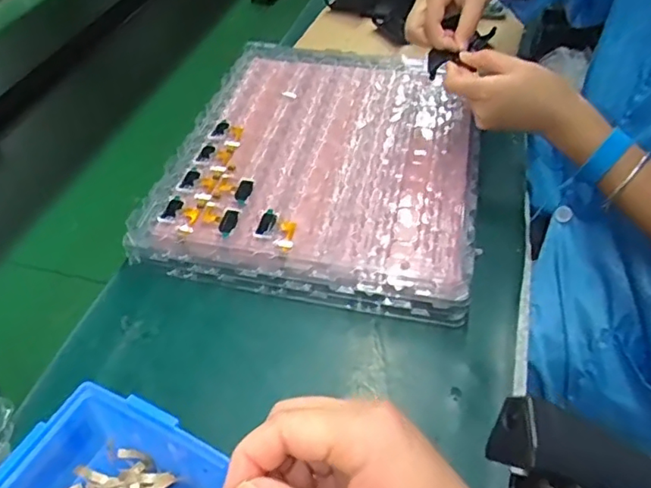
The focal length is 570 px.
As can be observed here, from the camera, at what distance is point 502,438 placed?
0.832 feet

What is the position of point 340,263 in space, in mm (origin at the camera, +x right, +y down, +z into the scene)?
(12, 16, 486)

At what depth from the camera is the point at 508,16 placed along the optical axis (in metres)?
0.78

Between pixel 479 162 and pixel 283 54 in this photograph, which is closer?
pixel 479 162

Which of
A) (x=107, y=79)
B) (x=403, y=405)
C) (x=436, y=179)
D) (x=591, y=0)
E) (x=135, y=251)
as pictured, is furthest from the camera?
(x=107, y=79)

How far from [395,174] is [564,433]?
0.36m

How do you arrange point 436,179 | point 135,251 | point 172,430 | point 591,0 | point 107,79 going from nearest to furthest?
point 172,430 < point 135,251 < point 436,179 < point 591,0 < point 107,79

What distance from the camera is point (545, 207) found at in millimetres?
784

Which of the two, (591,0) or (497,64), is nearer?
(497,64)

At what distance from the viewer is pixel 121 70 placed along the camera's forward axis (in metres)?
1.01

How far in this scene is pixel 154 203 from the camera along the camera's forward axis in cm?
53.3

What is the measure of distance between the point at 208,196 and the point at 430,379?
26.2cm

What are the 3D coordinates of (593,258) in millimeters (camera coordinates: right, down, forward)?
(313, 17, 698)

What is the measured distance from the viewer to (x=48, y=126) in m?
0.79

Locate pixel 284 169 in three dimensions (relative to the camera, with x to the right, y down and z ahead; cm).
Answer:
(-4.2, -7.5, 57.6)

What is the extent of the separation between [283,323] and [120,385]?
0.459 feet

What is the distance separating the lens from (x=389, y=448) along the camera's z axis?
223 millimetres

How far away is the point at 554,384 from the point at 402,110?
1.284 ft

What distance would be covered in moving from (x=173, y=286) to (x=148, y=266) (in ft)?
0.12

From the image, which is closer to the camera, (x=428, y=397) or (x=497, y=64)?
(x=428, y=397)

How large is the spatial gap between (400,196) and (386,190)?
0.055 feet

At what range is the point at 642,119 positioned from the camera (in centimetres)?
59.9

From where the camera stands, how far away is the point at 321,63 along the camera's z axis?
0.71 metres
